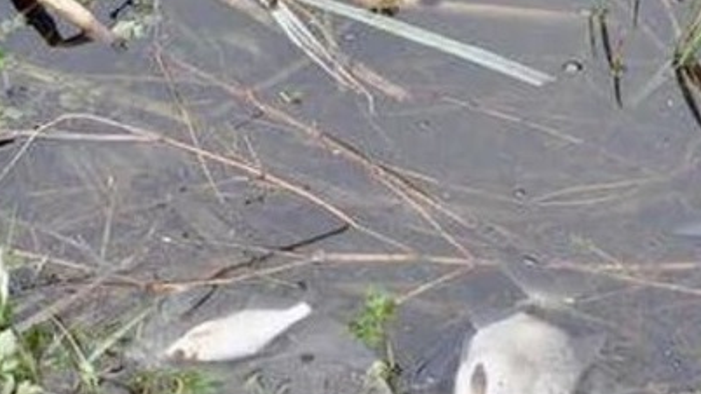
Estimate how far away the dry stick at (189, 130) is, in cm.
364.7
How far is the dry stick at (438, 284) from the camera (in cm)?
334.4
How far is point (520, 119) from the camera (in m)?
3.703
